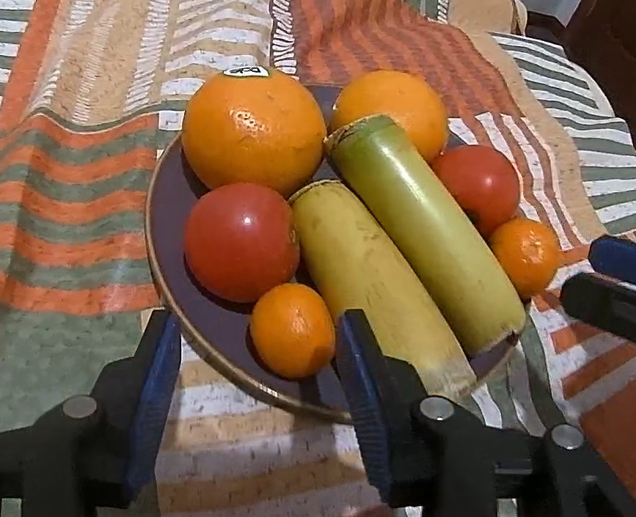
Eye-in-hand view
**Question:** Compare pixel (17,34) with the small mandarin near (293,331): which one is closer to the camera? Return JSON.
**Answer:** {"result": "small mandarin near (293,331)"}

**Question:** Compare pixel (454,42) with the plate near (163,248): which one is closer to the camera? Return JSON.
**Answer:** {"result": "plate near (163,248)"}

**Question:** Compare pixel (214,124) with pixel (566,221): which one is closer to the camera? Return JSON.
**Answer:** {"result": "pixel (214,124)"}

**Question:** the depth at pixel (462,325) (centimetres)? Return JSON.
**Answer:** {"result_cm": 17.5}

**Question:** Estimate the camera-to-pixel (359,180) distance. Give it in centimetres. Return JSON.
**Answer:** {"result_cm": 18.4}

